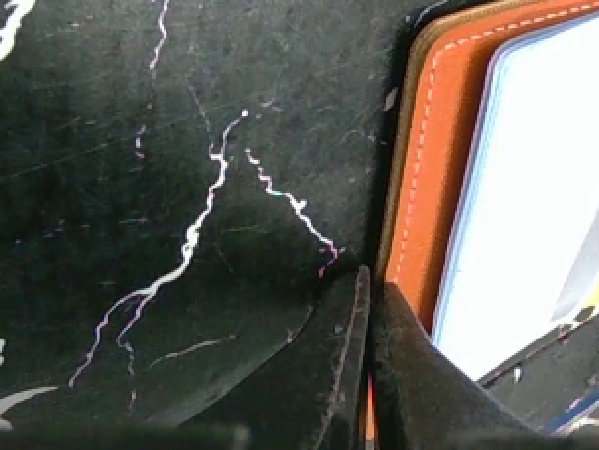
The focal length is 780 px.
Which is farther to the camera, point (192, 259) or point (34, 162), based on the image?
point (192, 259)

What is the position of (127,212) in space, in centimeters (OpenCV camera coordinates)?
(-2.3, -0.2, 10.5)

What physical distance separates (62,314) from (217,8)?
0.047m

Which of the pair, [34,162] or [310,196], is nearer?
[34,162]

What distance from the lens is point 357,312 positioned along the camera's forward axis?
123mm

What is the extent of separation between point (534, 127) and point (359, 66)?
39mm

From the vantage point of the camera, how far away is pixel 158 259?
114 millimetres

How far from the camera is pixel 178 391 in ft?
0.449

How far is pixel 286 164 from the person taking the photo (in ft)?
0.388

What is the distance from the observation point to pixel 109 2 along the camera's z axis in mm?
85

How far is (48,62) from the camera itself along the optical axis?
85 mm

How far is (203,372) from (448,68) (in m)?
0.067

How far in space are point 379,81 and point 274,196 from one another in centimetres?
2.4

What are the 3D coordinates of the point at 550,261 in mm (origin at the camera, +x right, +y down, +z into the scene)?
(56, 8, 168)

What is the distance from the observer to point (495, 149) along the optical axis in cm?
13.1

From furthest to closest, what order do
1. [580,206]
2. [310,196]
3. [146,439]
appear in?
[580,206] > [310,196] > [146,439]

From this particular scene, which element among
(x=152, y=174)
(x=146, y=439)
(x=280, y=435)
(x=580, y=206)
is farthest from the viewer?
(x=580, y=206)

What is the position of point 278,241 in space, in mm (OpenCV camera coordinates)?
(-3, 3, 128)

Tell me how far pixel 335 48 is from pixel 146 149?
3.0cm

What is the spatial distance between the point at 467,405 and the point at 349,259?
61 millimetres

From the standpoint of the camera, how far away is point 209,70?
9.8cm

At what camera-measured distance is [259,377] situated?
9.6 centimetres

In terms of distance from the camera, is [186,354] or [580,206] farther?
[580,206]
